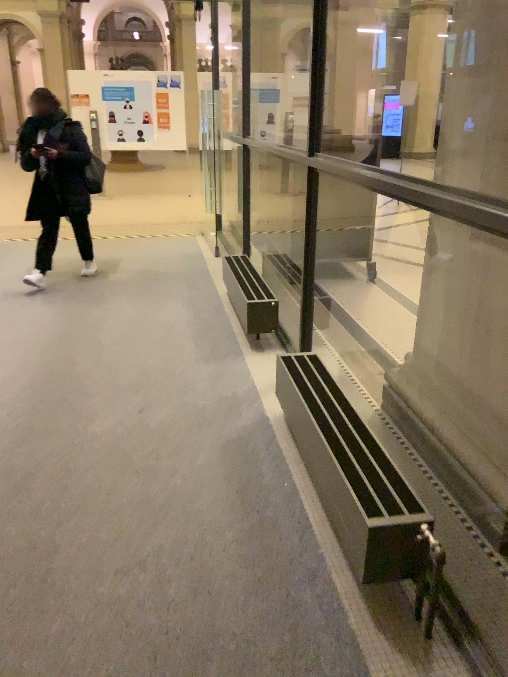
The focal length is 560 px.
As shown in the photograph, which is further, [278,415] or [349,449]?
[278,415]

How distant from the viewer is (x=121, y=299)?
14.2 ft

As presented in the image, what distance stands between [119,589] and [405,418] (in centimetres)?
119

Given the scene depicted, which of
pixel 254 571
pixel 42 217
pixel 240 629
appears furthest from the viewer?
pixel 42 217

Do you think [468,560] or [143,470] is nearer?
[468,560]

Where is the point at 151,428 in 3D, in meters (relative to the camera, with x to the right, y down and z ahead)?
(-0.47, 0.45, 2.57)

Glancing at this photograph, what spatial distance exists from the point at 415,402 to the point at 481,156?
3.55 feet

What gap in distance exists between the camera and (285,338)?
2.97 m

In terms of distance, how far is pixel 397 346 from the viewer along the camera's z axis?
133 inches

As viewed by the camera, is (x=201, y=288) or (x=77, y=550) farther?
(x=201, y=288)

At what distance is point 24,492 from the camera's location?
2127 millimetres

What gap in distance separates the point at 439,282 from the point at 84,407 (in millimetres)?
1741

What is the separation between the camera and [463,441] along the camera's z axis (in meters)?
2.03

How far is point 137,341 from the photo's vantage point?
11.6ft

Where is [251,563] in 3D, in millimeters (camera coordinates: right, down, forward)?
(-5, 745, 1804)

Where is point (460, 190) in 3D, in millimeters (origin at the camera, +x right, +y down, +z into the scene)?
(535, -363, 1450)

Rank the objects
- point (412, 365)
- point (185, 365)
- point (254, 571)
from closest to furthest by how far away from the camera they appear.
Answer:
point (254, 571)
point (412, 365)
point (185, 365)

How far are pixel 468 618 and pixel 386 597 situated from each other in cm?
24

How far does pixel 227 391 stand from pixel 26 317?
6.00 ft

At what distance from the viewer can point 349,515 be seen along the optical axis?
1712mm

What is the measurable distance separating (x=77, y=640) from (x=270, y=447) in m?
1.09

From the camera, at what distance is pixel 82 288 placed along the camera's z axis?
15.0 ft

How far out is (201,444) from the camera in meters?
2.45
